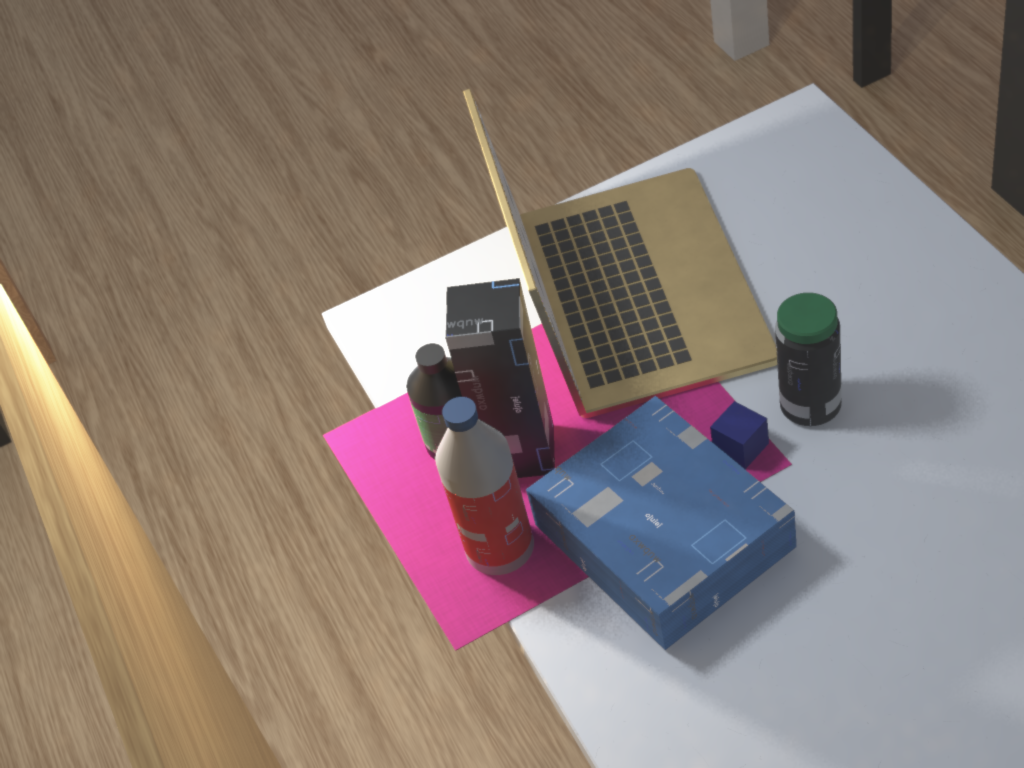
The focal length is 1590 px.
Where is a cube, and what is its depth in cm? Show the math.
Pixel: (740, 433)
Opposite edges: (721, 415), (762, 449)
Span in the image = √((762 − 721)² + (449 − 415)²) = 53 px
Physical span ≈ 5.4 cm
Distance = focal length × physical span ÷ span in the image = 1590 × 5.4 ÷ 53 = 162.0 cm
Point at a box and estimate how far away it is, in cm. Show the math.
Pixel: (662, 520)
Opposite edges: (588, 444), (740, 590)
Span in the image = √((740 − 588)² + (590 − 444)²) = 211 px
Physical span ≈ 20.6 cm
Distance = focal length × physical span ÷ span in the image = 1590 × 20.6 ÷ 211 = 155.2 cm
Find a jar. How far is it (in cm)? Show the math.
Pixel: (809, 359)
Opposite edges: (777, 359), (840, 358)
Span in the image = √((840 − 777)² + (359 − 358)²) = 63 px
Physical span ≈ 6.0 cm
Distance = focal length × physical span ÷ span in the image = 1590 × 6.0 ÷ 63 = 151.4 cm
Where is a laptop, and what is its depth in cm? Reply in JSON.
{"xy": [635, 288], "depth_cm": 175.4}
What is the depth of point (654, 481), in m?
1.52
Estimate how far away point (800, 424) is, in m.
1.60
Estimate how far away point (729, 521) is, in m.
1.47
